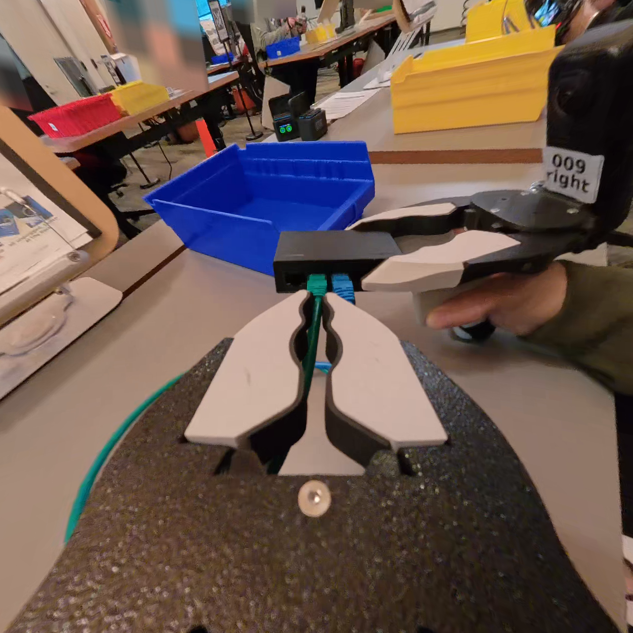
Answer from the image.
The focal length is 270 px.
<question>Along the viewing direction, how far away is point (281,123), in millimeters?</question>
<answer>707mm.</answer>
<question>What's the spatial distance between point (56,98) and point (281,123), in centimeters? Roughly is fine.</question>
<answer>725cm.</answer>
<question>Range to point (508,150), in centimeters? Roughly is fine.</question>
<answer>45cm.</answer>
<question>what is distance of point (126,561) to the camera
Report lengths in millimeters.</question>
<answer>42mm.</answer>
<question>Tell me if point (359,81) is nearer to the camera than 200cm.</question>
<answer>Yes.</answer>
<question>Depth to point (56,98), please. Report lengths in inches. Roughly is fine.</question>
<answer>194in.</answer>
